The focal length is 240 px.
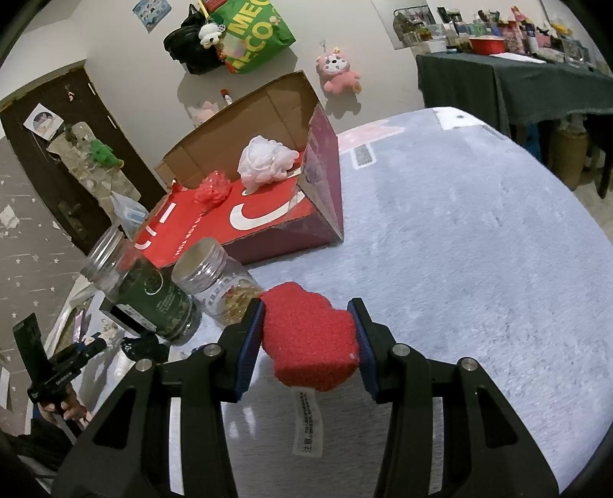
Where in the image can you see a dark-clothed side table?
(510,88)

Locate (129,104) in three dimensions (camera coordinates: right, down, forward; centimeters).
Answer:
(-118.0, -94.7, 105.0)

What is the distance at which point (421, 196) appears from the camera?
196mm

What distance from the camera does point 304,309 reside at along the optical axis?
10.9cm

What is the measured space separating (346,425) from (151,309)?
180mm

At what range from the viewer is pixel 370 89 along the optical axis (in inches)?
39.04

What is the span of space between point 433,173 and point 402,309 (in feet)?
0.500

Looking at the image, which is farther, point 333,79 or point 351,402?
point 333,79

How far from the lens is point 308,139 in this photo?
19.9cm

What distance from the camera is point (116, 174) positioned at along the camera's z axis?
1103 millimetres

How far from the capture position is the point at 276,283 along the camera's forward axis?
0.203m

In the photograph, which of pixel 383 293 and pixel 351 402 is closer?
pixel 351 402

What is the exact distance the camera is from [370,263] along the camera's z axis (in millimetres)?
173

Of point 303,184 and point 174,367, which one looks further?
point 303,184

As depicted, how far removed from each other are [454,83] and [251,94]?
0.787m

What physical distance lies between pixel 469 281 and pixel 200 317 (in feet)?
0.781

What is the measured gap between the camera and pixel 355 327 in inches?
3.90

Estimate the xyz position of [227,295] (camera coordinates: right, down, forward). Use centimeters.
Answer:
(-4.9, 3.2, 14.3)

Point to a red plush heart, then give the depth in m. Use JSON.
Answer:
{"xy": [308, 341], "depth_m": 0.095}

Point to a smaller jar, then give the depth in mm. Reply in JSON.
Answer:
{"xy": [220, 284], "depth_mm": 139}
